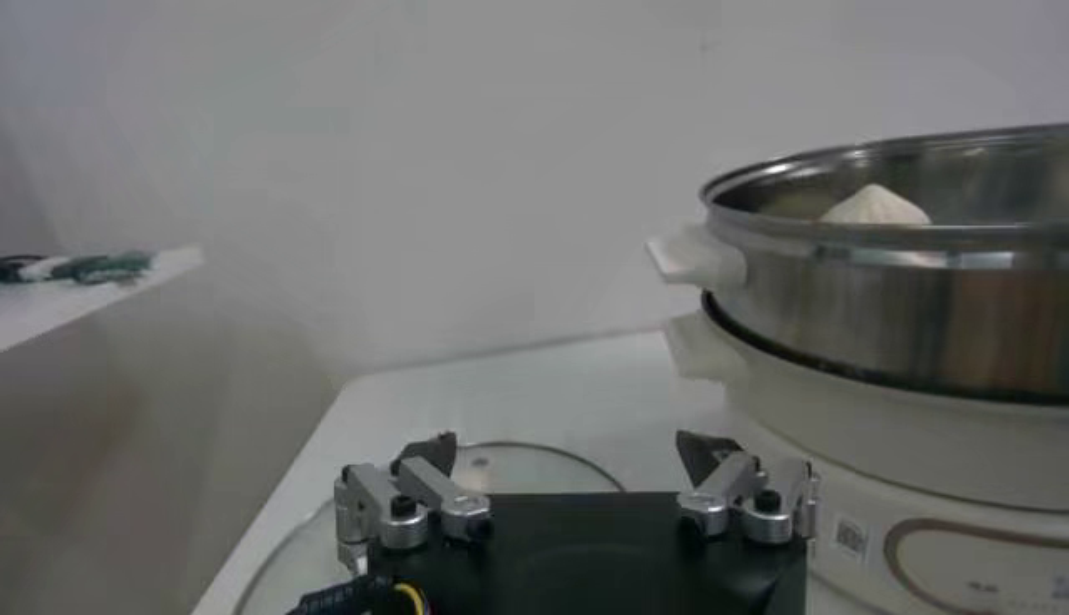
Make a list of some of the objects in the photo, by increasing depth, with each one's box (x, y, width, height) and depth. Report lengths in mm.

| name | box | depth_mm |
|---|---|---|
| stainless steel steamer basket | [658, 124, 411, 280] | 212 |
| white electric steamer pot | [648, 125, 421, 490] | 231 |

